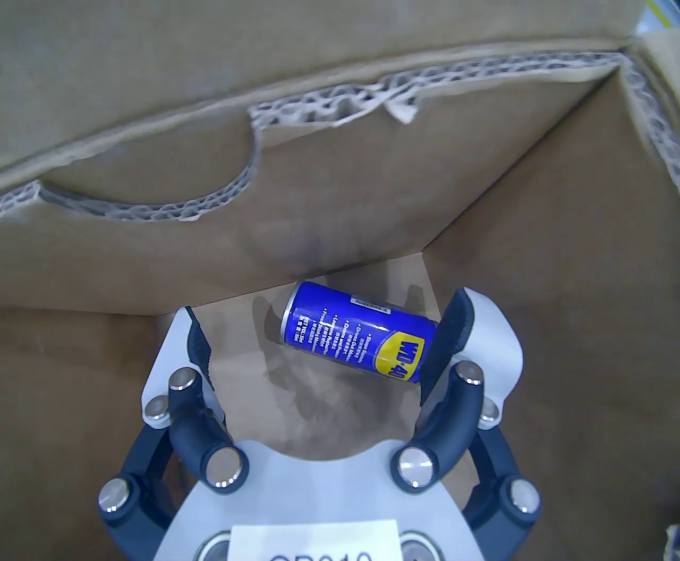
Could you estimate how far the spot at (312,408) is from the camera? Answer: 19.4 cm or so.
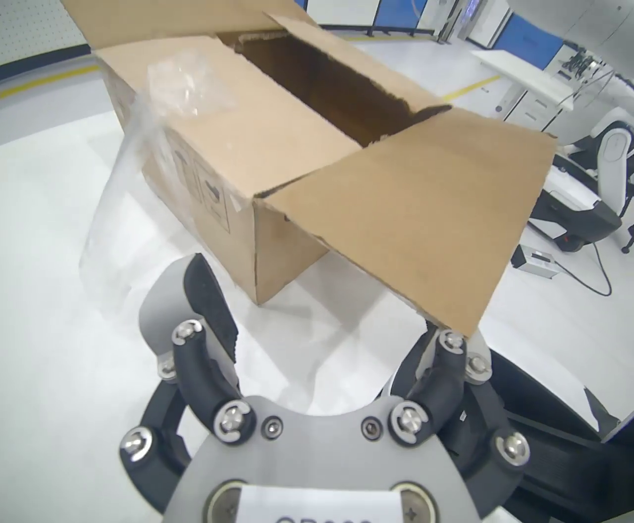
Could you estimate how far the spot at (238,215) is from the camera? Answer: 15.9 cm or so.
